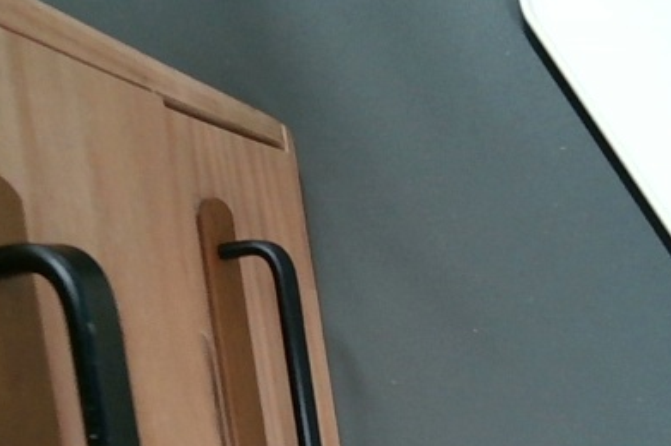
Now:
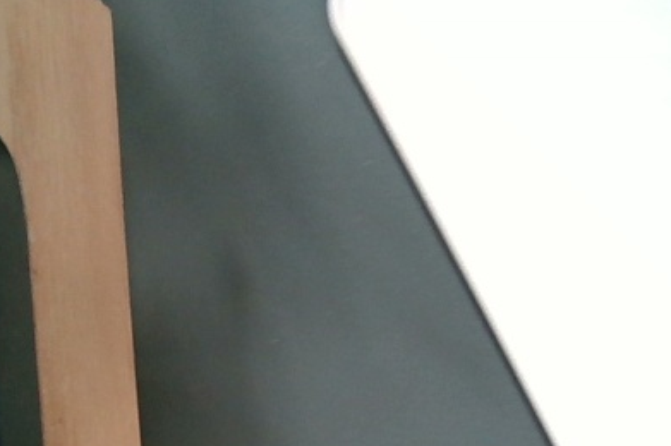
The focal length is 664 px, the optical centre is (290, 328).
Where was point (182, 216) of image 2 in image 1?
[374, 216]
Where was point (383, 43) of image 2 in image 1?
[576, 25]
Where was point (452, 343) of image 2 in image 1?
[667, 319]
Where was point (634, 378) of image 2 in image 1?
out of view
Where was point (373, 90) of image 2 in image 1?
[568, 73]
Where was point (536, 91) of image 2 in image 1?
out of view
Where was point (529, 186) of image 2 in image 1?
out of view
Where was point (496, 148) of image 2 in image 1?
out of view
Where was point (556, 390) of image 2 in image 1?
out of view
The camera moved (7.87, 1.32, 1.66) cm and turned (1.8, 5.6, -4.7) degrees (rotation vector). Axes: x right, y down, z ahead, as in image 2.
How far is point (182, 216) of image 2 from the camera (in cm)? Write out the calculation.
In image 1: (374, 216)
Lens distortion: small
With the camera's turn undone = (374, 216) rotated by (-1.8, -5.6, 4.7) degrees = (316, 243)
Shift in x = 316 - 182 = 134 px
Pixels from centre = 316 - 290 = 26 px
Depth = (focal length · move right - pixels from centre · move ahead) / shift = (664 · 7.87 - 26 · 1.66) / 134 = (5225.68 - 43.16) / 134 = 5182.52 / 134 = 38.7 cm
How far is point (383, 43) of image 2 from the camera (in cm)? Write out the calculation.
In image 1: (576, 25)
Lens distortion: small
With the camera's turn undone = (576, 25) rotated by (-1.8, -5.6, 4.7) degrees = (520, 81)
Shift in x = 520 - 383 = 137 px
Pixels from centre = 520 - 290 = 230 px
Depth = (focal length · move right - pixels from centre · move ahead) / shift = (664 · 7.87 - 230 · 1.66) / 137 = (5225.68 - 381.8) / 137 = 4843.88 / 137 = 35.4 cm
